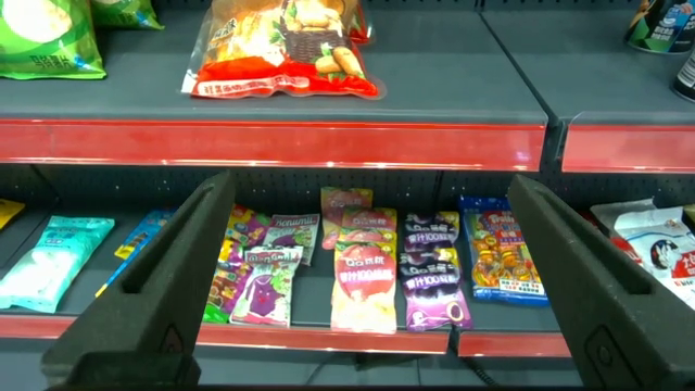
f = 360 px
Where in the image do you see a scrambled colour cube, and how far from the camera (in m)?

Not in view

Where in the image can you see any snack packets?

364,270

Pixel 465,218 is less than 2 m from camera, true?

Yes

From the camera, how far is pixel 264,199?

0.788 m

